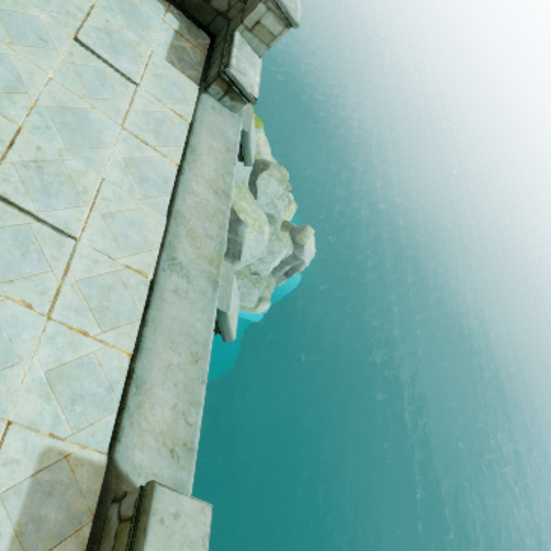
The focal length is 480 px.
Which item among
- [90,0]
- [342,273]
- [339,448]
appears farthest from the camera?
[342,273]

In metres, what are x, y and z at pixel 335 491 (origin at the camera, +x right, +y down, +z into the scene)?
(5.61, 21.67, 51.16)

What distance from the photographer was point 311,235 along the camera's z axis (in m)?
38.9

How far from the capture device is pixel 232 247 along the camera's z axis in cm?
2993

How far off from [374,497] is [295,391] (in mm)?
14798

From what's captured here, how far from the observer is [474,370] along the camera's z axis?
3395 inches

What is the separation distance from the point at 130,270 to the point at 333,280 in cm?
5414

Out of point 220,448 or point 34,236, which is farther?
point 220,448

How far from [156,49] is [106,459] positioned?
17.8 feet

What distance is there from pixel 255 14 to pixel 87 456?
628 cm

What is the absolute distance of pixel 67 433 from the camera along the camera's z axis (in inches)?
140

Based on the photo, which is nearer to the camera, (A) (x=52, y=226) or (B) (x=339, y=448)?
(A) (x=52, y=226)

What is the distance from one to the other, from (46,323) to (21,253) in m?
0.65

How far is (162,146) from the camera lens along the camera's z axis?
5.73m

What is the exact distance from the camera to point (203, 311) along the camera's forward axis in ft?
16.6

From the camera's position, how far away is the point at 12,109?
4299 millimetres

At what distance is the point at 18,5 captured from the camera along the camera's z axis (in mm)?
4894

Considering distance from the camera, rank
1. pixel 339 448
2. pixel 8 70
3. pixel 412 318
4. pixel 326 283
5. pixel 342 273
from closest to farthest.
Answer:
pixel 8 70 < pixel 339 448 < pixel 326 283 < pixel 342 273 < pixel 412 318

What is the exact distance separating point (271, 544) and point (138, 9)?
52185 millimetres

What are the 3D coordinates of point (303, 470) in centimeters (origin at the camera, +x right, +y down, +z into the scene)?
(240, 1913, 4951)

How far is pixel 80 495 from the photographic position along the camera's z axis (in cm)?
343

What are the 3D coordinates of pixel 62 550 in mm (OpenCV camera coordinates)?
(-1469, 1889, 3203)

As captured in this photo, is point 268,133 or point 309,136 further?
point 309,136
